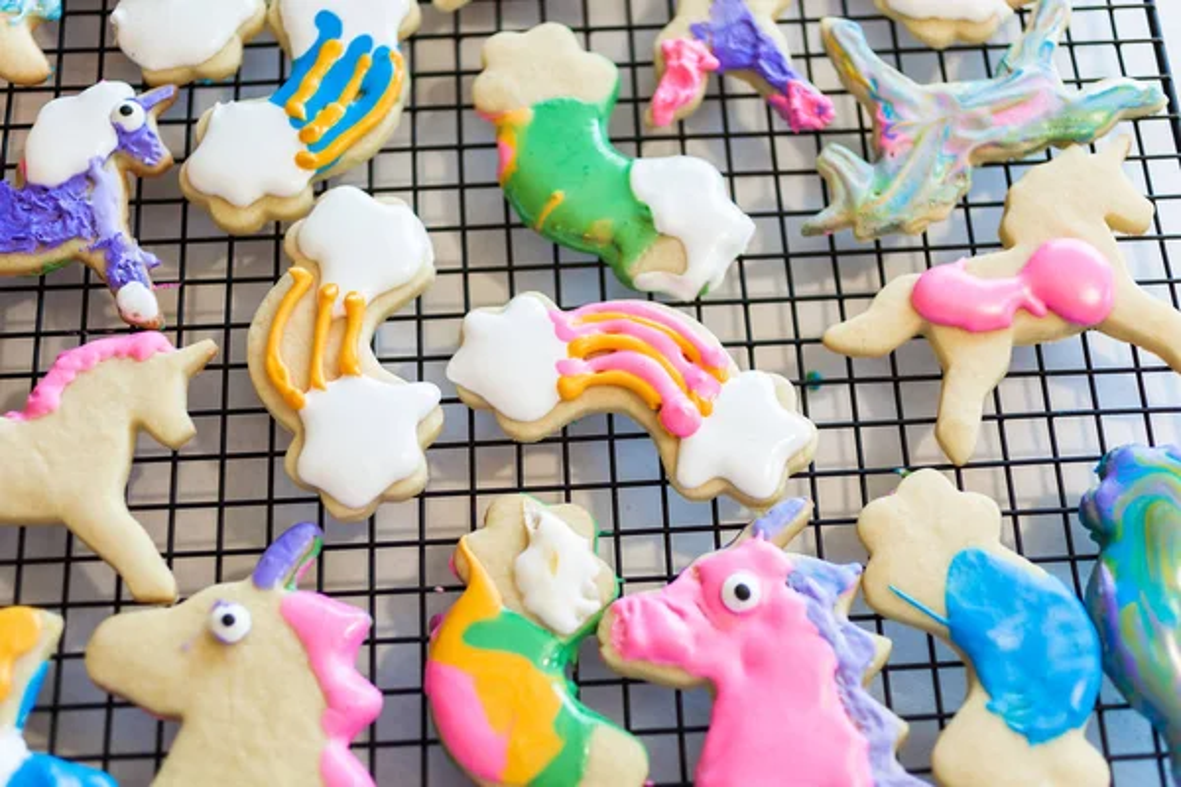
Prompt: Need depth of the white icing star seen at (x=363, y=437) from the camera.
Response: I'd say 50 centimeters.

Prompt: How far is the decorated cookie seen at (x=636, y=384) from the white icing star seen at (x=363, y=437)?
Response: Around 7 centimeters, point to point.

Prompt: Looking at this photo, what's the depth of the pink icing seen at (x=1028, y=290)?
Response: It's 52 centimeters away.

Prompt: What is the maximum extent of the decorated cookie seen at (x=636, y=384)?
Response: Around 9 centimeters, longest side.

